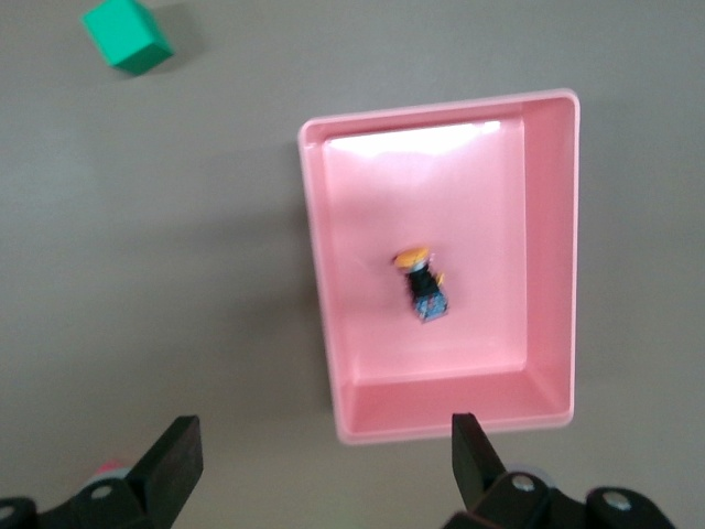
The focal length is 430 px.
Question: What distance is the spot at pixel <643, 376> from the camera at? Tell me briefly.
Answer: Looking through the camera, the spot at pixel <643, 376> is about 52.2 centimetres away.

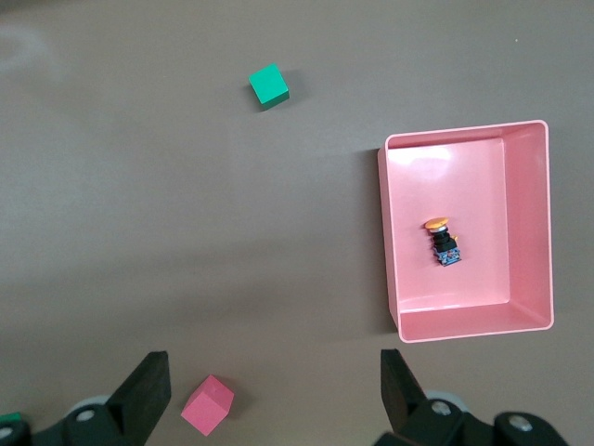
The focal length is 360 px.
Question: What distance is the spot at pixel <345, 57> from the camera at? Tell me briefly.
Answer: Looking through the camera, the spot at pixel <345, 57> is about 60.5 centimetres away.

